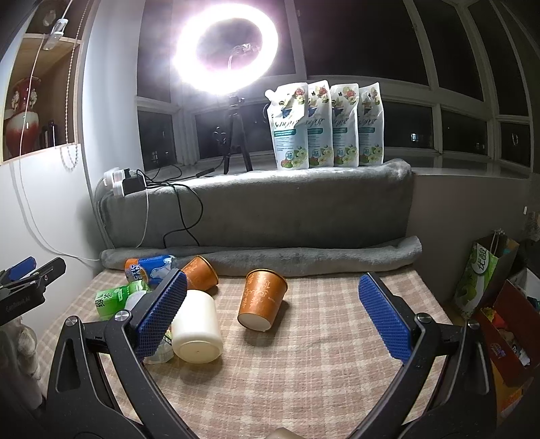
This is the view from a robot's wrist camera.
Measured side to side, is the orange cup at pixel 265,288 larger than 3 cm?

yes

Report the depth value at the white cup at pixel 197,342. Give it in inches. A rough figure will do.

roughly 8 in

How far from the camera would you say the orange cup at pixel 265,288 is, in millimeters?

roughly 306 mm

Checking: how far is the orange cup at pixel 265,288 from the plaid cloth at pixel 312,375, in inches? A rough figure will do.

roughly 6 in

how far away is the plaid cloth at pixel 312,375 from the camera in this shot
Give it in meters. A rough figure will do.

roughly 0.20 m

